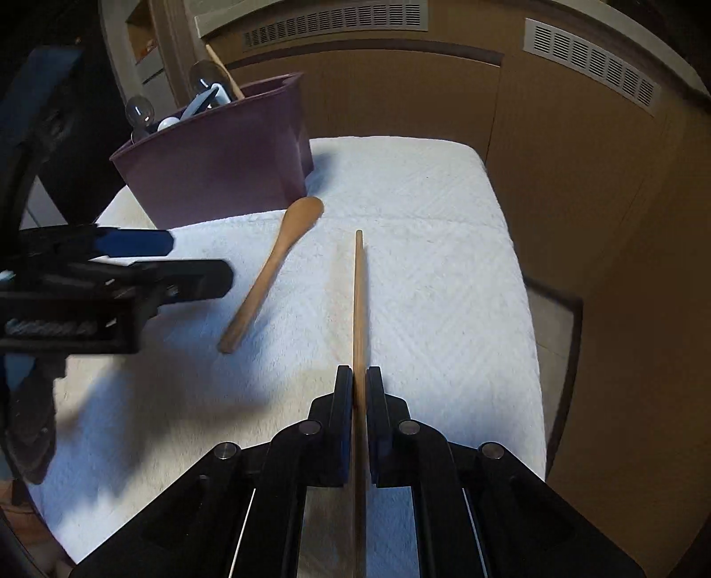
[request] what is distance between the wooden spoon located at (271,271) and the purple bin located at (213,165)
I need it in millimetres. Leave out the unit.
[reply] 107
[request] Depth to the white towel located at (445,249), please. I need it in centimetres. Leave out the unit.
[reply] 18
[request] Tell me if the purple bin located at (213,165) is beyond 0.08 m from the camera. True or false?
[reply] true
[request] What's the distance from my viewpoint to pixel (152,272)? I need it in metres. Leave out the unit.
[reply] 0.07
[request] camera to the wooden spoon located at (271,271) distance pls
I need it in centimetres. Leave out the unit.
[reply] 18
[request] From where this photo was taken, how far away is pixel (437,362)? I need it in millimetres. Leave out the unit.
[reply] 142
